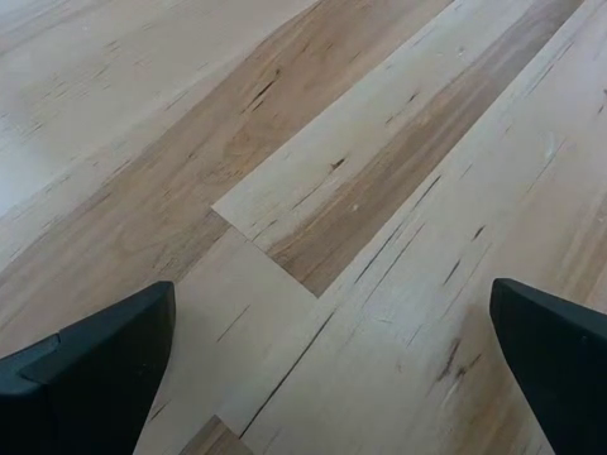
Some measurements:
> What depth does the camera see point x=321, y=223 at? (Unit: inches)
It's 5.1 inches away.
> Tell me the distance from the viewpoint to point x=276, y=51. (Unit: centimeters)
Point x=276, y=51 sits about 16.7 centimeters away.
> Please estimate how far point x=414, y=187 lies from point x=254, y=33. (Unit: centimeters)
Roughly 9.5 centimeters in a straight line.
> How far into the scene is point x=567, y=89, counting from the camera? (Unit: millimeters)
Close to 165 millimeters.
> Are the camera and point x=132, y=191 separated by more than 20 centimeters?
nope
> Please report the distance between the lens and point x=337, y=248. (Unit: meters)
0.126 meters or so.
